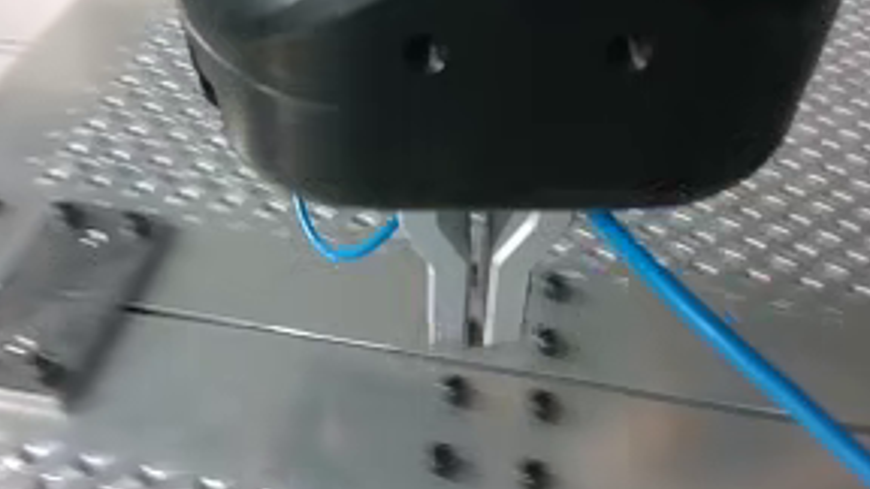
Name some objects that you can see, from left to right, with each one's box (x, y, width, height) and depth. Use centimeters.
- black bolt: [54, 202, 31, 27], 37.8 cm
- blue cable: [293, 196, 106, 67], 37.2 cm
- black bolt: [429, 444, 36, 36], 29.7 cm
- black bolt: [441, 374, 33, 34], 31.8 cm
- black bolt: [529, 389, 33, 34], 31.4 cm
- black bolt: [532, 326, 33, 30], 33.6 cm
- black bolt: [541, 272, 30, 30], 35.9 cm

